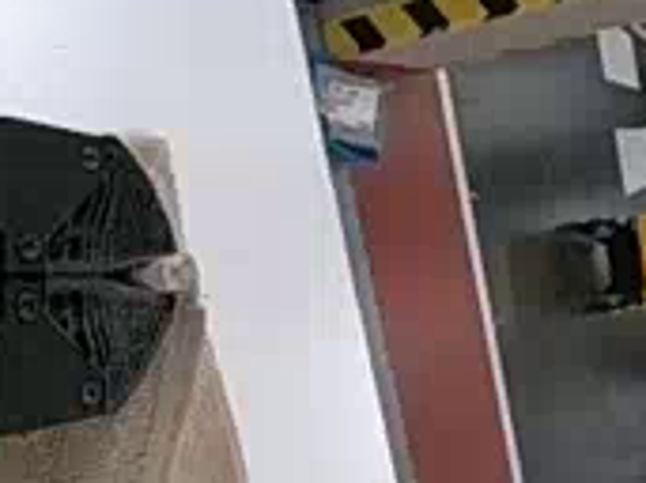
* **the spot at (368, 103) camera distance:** 2.15 m
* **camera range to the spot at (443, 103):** 3.08 m
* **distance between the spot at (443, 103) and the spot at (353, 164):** 0.93 m
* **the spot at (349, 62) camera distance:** 2.50 m
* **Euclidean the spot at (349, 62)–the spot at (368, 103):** 0.39 m
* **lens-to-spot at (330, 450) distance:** 0.53 m
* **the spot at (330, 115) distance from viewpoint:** 2.11 m
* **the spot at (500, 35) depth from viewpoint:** 2.49 m
